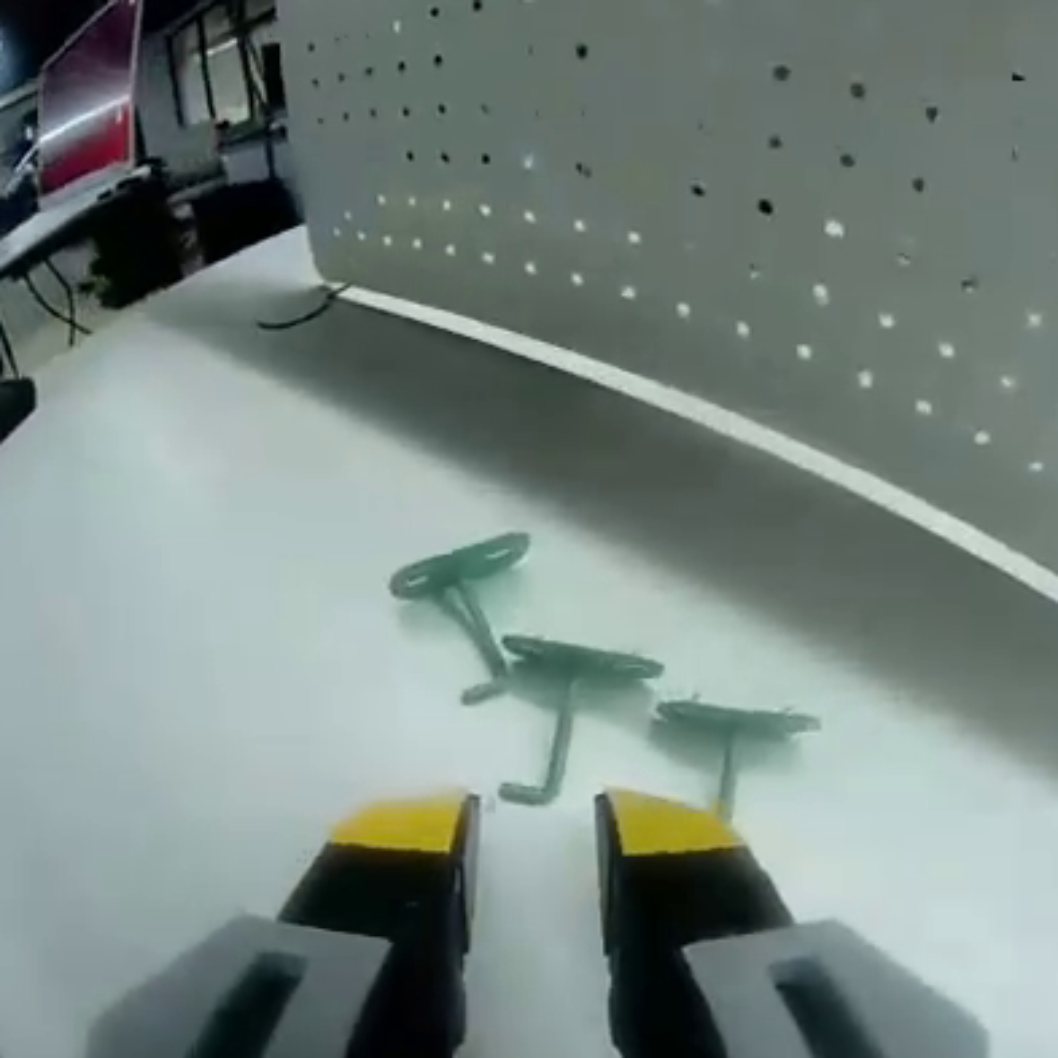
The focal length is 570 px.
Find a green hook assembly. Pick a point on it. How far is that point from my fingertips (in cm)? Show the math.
Where the fingertips would meet: at (577, 758), depth ≈ 12.8 cm
Green hook assembly: at (437, 580), depth ≈ 17.7 cm
Ahead = object depth - fingertip depth = 17.7 - 12.8 = 4.9 cm
Right of the fingertips ≈ -4.0 cm
Down from the fingertips ≈ -3.9 cm
Straight-line distance = √(ahead² + right² + down²) = √(4.9² + (-4.0)² + (-3.9)²) = 7.4 cm
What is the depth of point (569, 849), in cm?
12.5
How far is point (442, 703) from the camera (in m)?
0.15
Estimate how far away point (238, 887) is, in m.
0.11
